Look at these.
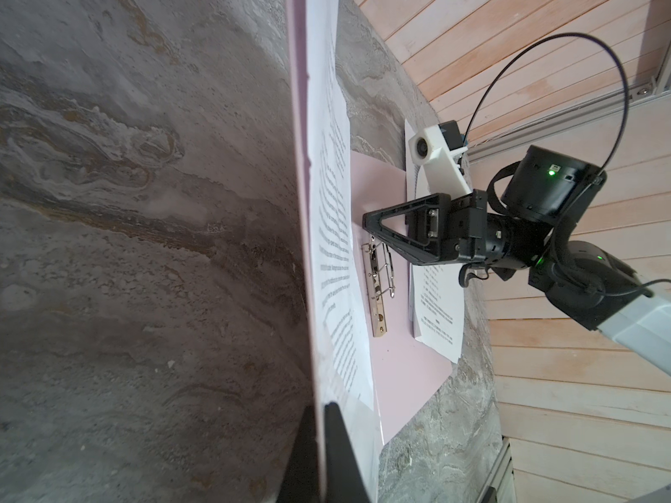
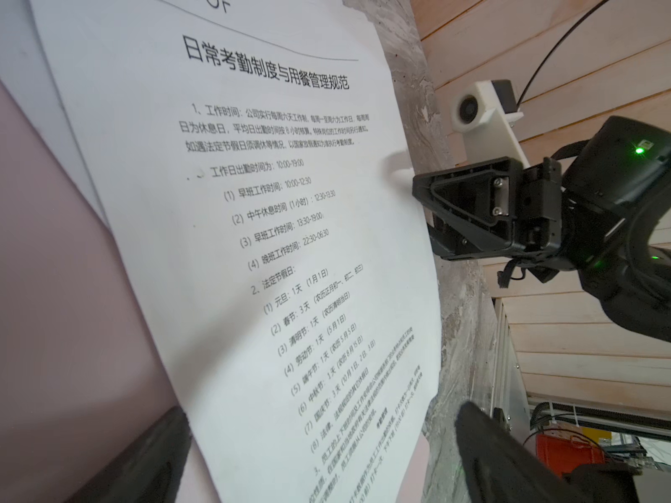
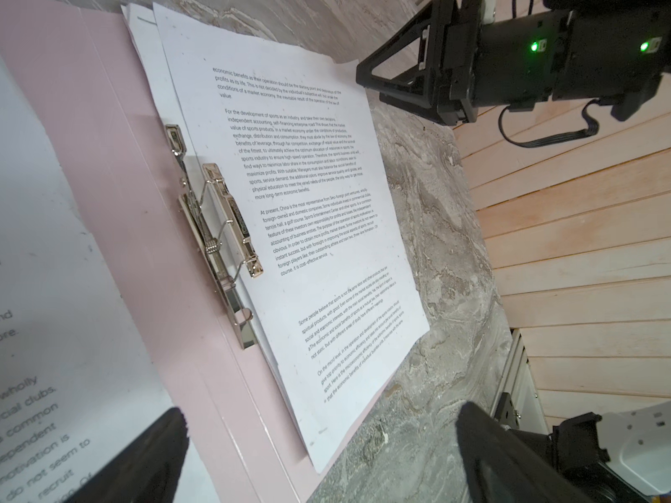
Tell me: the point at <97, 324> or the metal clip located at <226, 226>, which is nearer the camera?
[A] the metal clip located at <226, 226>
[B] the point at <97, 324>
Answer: B
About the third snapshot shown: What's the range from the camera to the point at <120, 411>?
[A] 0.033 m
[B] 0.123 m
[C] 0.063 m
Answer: B
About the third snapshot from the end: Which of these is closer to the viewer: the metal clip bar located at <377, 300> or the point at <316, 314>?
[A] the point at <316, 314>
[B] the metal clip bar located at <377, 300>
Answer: A
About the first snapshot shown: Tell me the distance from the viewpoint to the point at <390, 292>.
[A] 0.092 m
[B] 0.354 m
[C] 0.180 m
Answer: B
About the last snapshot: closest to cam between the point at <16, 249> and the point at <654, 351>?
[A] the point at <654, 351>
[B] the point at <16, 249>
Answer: B
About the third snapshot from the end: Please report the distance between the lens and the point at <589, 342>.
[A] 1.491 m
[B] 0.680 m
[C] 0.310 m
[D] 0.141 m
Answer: B
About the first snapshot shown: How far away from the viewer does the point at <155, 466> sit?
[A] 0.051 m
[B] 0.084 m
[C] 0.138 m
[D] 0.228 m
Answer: C
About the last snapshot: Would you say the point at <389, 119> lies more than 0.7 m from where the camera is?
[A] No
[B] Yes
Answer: A
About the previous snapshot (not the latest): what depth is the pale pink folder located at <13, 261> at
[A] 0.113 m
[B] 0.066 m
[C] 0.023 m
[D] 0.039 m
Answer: B
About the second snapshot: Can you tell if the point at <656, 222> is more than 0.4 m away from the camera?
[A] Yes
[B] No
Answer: B
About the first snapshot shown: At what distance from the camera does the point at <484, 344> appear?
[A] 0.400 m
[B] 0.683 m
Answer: B
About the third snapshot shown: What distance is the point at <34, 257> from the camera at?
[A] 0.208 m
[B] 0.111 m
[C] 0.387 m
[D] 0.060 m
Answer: B
